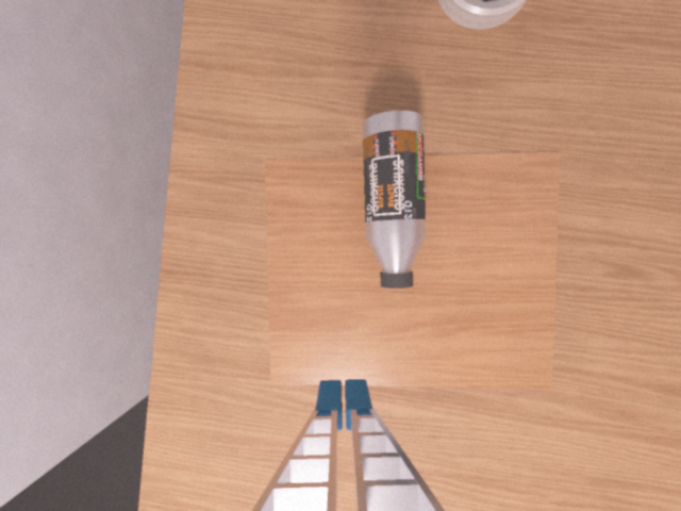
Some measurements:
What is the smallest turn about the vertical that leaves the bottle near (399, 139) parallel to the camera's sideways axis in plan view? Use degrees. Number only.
88
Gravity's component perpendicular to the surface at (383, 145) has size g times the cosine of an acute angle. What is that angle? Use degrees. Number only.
23
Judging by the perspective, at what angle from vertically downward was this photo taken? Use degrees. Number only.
5
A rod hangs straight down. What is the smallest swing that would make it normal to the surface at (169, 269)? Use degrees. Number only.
0
